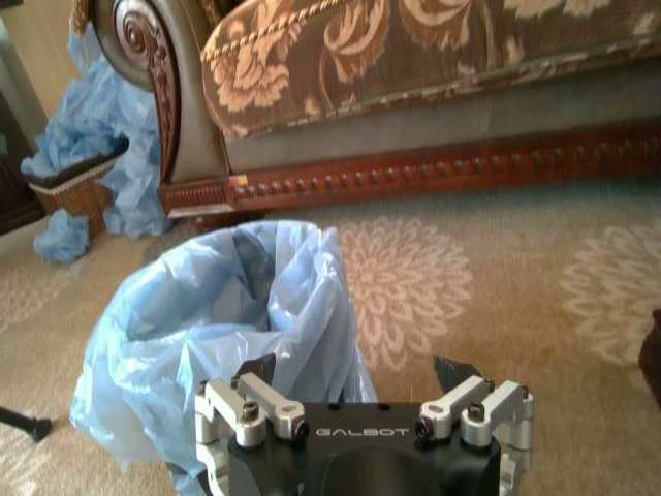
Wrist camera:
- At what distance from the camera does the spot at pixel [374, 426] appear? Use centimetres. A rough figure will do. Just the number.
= 13
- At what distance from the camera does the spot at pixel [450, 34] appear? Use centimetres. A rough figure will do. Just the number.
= 61
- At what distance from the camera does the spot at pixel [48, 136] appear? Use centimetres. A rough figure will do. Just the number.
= 135
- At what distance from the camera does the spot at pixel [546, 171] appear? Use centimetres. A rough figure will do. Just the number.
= 72
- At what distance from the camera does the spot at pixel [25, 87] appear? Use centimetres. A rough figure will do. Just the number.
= 183
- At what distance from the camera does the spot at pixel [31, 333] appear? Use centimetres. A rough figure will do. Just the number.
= 91
